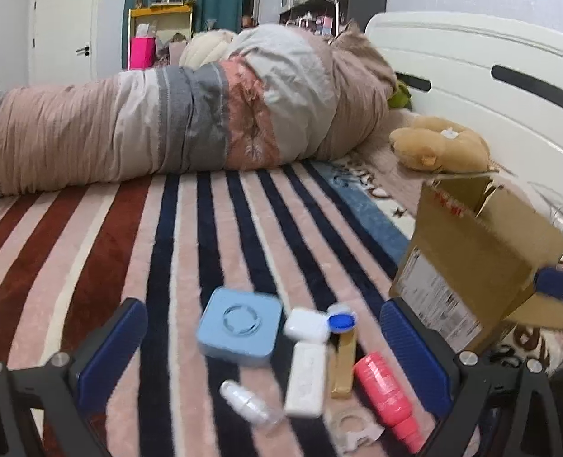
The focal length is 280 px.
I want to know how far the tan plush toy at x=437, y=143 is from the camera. 53.7 centimeters
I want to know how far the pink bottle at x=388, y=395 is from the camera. 21.4 centimeters
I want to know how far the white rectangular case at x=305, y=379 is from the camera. 24.0 centimeters
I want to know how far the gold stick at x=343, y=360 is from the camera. 26.0 centimeters
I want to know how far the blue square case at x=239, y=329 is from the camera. 26.9 centimeters
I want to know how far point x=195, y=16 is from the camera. 206.0 centimeters
